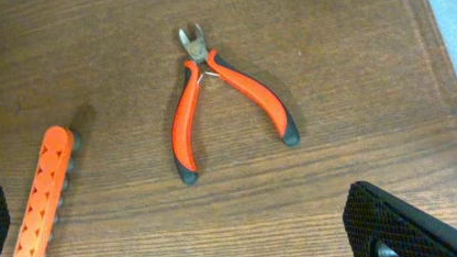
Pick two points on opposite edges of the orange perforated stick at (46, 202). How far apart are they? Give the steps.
Physical size ≈ 2.2 cm
Opposite edges: (28, 197), (58, 206)
Size in pixels = √((58 - 28)² + (206 - 197)²) = 31 px
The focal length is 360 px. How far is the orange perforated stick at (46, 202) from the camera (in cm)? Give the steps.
Depth = focal length · physical size / size in pixels = 360 · 2.2 / 31 = 25.5 cm
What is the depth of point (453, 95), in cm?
20.6
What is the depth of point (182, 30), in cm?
27.1
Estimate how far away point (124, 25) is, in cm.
28.9
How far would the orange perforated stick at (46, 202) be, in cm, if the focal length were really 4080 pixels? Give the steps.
Depth = focal length · physical size / size in pixels = 4080 · 2.2 / 31 = 289.5 cm
